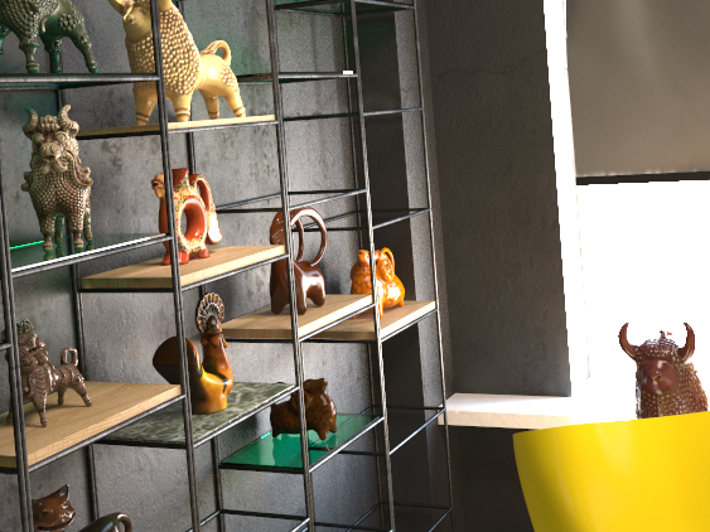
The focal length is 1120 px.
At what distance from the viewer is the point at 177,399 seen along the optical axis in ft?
7.81

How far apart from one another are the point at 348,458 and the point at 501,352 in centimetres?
69

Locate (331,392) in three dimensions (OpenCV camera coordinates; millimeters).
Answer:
(-76, 401, 3643)

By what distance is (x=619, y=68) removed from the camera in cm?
369

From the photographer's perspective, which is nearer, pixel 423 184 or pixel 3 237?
pixel 3 237

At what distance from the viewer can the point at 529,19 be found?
149 inches

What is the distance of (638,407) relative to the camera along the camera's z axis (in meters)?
3.22

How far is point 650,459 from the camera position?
256cm

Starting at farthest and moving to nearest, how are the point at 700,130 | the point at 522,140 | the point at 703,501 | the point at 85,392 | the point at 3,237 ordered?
the point at 522,140
the point at 700,130
the point at 703,501
the point at 85,392
the point at 3,237

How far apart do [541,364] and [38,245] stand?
216cm

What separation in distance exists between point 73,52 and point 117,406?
800mm

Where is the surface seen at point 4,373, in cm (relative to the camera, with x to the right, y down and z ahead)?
(-71, 21, 231)

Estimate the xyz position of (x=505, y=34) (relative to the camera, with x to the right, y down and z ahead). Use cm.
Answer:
(53, -81, 384)

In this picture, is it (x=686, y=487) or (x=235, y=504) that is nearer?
(x=686, y=487)

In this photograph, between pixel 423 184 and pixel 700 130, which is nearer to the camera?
pixel 700 130

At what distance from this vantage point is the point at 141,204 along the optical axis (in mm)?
2718

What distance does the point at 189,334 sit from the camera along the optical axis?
291 centimetres

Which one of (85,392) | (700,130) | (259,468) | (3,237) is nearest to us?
(3,237)

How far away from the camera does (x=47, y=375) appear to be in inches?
85.7

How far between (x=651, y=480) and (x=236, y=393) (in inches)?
39.6

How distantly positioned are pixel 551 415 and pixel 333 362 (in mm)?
766

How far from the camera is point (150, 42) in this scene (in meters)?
2.43

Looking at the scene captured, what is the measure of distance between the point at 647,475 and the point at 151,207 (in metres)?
1.32
